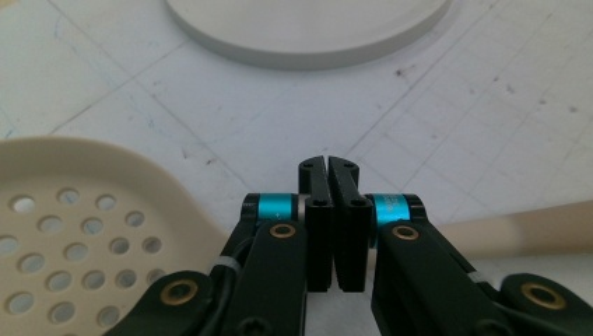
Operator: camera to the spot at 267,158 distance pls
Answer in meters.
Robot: 0.150 m.
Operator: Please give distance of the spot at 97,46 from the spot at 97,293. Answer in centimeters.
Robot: 16.1 cm.
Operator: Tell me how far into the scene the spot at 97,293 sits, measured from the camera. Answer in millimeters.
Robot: 103 mm.
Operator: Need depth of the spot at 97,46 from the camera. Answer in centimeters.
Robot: 19.2 cm.
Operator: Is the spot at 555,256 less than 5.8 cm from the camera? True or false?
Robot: False.
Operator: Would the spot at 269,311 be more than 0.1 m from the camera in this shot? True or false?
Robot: False.
